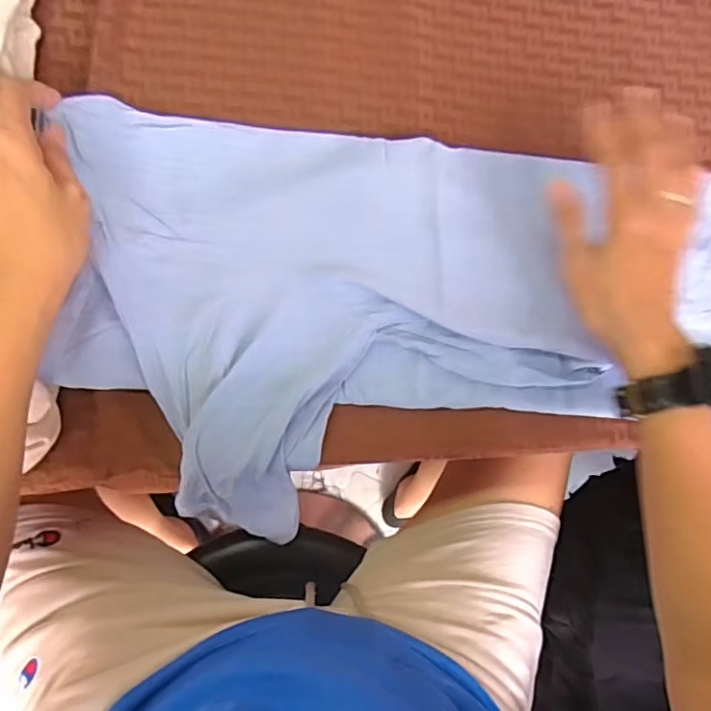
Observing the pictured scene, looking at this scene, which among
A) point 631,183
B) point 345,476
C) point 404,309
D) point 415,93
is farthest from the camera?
point 345,476

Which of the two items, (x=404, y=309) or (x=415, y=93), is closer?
(x=404, y=309)

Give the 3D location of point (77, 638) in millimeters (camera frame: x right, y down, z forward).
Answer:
(-222, 228, 436)

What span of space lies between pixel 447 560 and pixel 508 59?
0.442 m

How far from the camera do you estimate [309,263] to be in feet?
1.503

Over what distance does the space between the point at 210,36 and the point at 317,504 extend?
2.682ft

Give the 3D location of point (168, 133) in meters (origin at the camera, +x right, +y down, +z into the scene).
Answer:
(-0.139, -0.160, 0.475)

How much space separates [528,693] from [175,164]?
557 millimetres

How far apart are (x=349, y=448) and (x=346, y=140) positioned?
0.241 meters

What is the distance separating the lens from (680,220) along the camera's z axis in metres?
0.410

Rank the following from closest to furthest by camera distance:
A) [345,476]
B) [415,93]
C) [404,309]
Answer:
[404,309]
[415,93]
[345,476]

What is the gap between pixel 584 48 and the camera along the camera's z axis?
1.767 ft

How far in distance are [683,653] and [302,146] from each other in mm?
447

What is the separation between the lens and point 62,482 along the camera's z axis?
43.2 cm

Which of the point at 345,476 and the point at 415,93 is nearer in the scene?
the point at 415,93

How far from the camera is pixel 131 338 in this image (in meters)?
0.431

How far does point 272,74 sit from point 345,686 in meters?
0.462

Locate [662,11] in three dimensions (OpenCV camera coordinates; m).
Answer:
(0.269, -0.291, 0.550)

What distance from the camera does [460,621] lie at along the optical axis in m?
0.486

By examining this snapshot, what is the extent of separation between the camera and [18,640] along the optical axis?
460 millimetres

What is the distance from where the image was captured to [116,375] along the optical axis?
1.413 feet

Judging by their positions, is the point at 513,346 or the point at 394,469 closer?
the point at 513,346

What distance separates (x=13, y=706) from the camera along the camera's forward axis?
0.436 m
